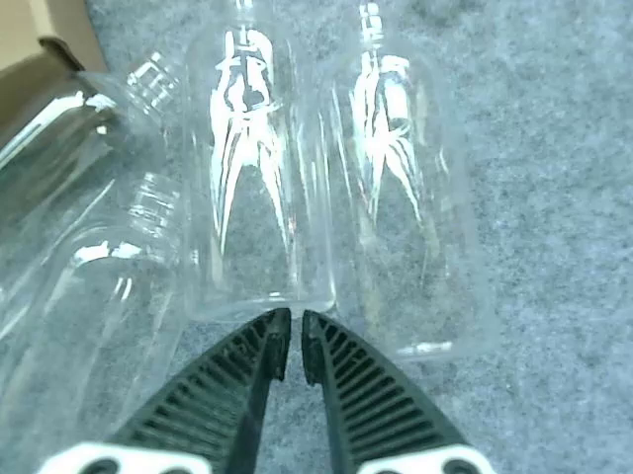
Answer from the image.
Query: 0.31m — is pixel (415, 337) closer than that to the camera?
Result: yes
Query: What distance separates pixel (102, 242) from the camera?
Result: approx. 159mm
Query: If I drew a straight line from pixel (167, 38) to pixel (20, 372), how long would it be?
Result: approx. 134mm
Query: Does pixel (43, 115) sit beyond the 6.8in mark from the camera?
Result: no
